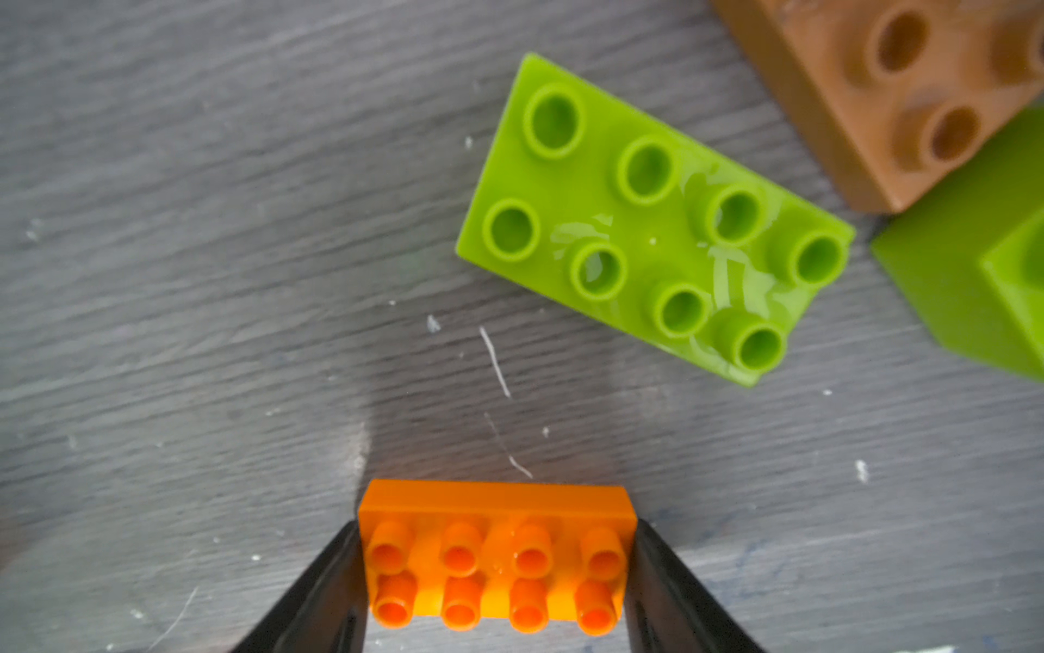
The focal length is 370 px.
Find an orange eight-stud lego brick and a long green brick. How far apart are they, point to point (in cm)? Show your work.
Orange eight-stud lego brick: pixel (513, 552), depth ~ 8.0 cm
Long green brick: pixel (614, 216), depth ~ 6.0 cm
Difference across the image ~ 6.5 cm
Depth difference = 8.0 - 6.0 = 2.0 cm
Total distance = sqrt(difference across the image**2 + depth difference**2) = sqrt(6.5**2 + 2.0**2) = 6.8 cm
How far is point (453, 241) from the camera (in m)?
0.07
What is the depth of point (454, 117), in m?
0.07
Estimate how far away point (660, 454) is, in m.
0.09
